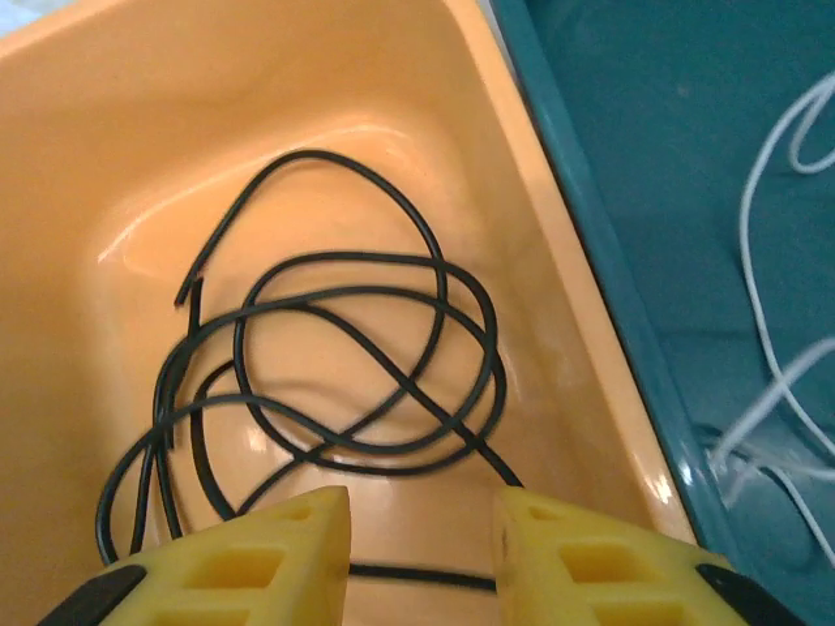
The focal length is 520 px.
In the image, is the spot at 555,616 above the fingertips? no
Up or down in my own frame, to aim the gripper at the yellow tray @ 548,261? up
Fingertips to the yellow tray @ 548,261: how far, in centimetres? 5.3 cm
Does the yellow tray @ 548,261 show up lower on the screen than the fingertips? no
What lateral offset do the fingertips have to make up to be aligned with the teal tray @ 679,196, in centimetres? 7.7 cm to the right
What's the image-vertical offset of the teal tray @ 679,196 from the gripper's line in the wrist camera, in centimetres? 3.9 cm up
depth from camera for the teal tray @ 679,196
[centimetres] 15.0 cm
